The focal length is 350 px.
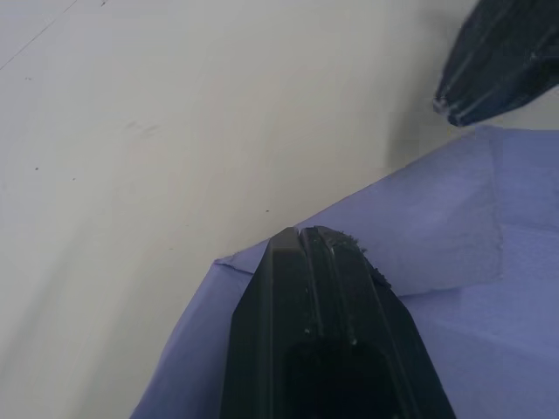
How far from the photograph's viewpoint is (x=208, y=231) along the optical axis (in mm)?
105

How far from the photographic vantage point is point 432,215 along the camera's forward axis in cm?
9.1

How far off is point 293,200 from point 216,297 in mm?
37

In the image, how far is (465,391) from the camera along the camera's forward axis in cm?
7.2

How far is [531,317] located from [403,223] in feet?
0.114

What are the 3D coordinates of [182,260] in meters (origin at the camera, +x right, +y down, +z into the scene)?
(-0.029, 0.015, 0.101)

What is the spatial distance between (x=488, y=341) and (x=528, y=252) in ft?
0.077

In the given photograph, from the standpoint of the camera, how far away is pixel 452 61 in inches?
3.37

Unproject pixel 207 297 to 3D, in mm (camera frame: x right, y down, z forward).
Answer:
(-19, 24, 91)

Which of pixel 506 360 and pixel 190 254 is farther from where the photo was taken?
pixel 190 254

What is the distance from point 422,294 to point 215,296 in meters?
0.051

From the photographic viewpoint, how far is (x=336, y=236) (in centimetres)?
7.8

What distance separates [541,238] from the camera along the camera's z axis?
8.0 cm

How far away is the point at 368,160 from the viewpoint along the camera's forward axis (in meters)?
0.107

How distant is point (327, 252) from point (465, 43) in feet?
0.205

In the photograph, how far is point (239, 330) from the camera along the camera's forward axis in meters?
0.062

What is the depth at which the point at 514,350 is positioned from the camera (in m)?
0.074

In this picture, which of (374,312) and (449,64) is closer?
(374,312)

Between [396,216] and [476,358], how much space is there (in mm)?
38

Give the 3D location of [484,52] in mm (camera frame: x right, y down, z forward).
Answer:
(48, -37, 80)

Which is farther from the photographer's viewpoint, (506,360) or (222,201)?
(222,201)
